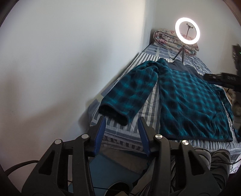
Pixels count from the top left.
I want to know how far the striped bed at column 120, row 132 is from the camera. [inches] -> 9.9 in from the camera.
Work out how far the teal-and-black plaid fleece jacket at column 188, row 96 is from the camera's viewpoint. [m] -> Approximately 0.369 m.
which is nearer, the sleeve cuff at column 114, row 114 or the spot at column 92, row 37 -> The spot at column 92, row 37 sits closer.
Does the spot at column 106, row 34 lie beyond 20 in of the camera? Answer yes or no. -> no
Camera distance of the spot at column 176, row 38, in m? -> Its depth is about 0.992 m.
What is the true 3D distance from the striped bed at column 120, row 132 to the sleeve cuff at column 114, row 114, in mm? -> Roughly 64 mm.
